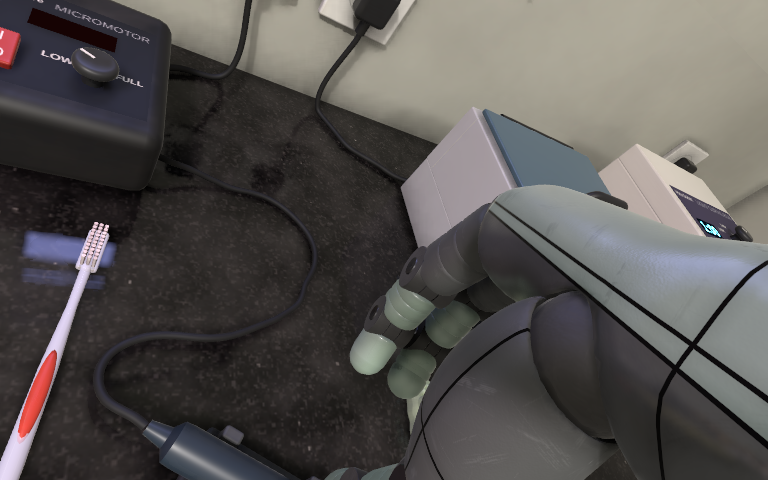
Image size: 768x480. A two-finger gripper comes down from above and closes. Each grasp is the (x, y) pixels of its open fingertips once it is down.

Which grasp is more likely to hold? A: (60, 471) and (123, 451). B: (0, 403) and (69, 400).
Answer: B

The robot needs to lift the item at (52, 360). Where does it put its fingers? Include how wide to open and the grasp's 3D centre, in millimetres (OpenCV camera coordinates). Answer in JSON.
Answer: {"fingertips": [[12, 396], [60, 400]], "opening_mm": 21, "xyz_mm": [-183, 84, 245]}

